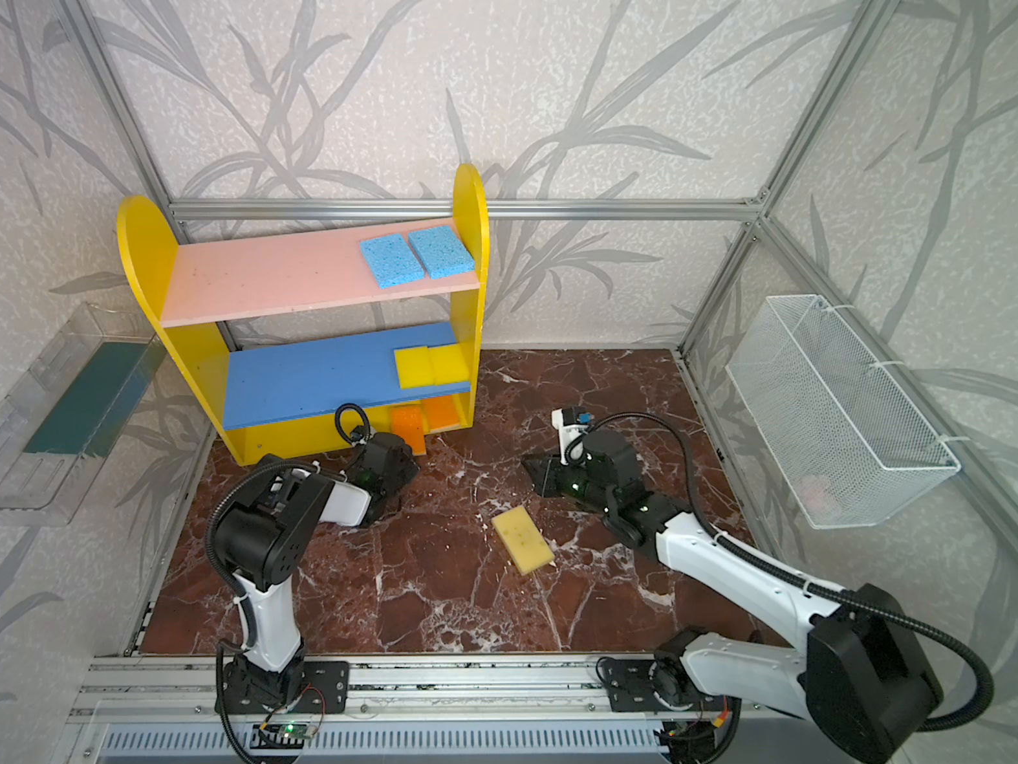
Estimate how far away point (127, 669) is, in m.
0.781
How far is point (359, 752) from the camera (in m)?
0.706
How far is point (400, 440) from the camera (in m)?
0.833
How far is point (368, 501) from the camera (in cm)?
73.4
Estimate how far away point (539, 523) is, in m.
0.937
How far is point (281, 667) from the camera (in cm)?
63.3
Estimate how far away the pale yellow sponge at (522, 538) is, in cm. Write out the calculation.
True size ≈ 11.6 cm
Edges: (507, 510), (538, 567)
Apparent size = √((538 − 507)² + (567 − 510)²) = 65 px
Focal length ≈ 480 px
Distance = focal length × true size ÷ apparent size = 480 × 11.6 ÷ 65 = 85.7 cm
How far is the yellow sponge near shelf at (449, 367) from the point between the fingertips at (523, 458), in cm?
24.8
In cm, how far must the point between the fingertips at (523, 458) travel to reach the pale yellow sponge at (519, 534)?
15.9
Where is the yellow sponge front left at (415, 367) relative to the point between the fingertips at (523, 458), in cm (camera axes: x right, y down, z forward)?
-19.8, -16.7, 12.4
